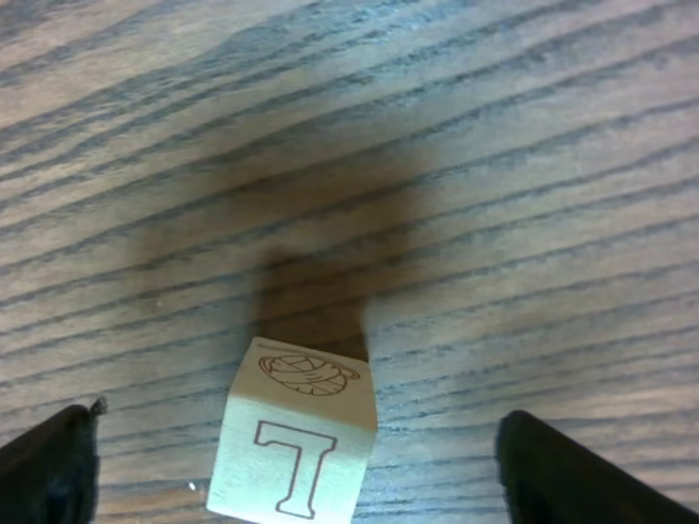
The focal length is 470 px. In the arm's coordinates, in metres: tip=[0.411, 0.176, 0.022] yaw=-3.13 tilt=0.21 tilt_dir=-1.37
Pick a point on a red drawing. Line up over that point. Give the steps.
Red drawing: at (315, 444)
Going straight down, the gripper lands at: (307, 433)
Offset right in the image ≈ 0.002 m
Offset up in the image ≈ 0.000 m
Image right, in the arm's axes = (cos(yaw), sin(yaw)) = (cos(-3.13), sin(-3.13)) = (-1.000, -0.012)
Image up, in the arm's axes = (-sin(yaw), cos(yaw)) = (0.012, -1.000)
Move = offset right × image right + offset up × image up = 0.002 × (-1.000, -0.012) + 0.000 × (0.012, -1.000) = (-0.002, 0.000) m
Target = tip + move = (0.411, 0.176) + (-0.002, 0.000) = (0.409, 0.176) m
Length of the move = √((-0.002)² + 0.000²) = 0.002 m
Lined up before the move (within 0.02 m)? 0.002 < 0.02, so yes
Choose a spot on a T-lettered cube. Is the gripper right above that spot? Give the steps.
T-lettered cube: at (302, 419)
Going straight down, the gripper lands at: (307, 433)
Offset right in the image ≈ -0.001 m
Offset up in the image ≈ 0.005 m
Image right, in the arm's axes = (cos(yaw), sin(yaw)) = (cos(-3.13), sin(-3.13)) = (-1.000, -0.012)
Image up, in the arm's axes = (-sin(yaw), cos(yaw)) = (0.012, -1.000)
Move = offset right × image right + offset up × image up = -0.001 × (-1.000, -0.012) + 0.005 × (0.012, -1.000) = (0.001, -0.005) m
Target = tip + move = (0.411, 0.176) + (0.001, -0.005) = (0.412, 0.171) m
Length of the move = √(0.001² + (-0.005)²) = 0.005 m
Lined up (within 0.02 m)? 0.005 < 0.02, so yes
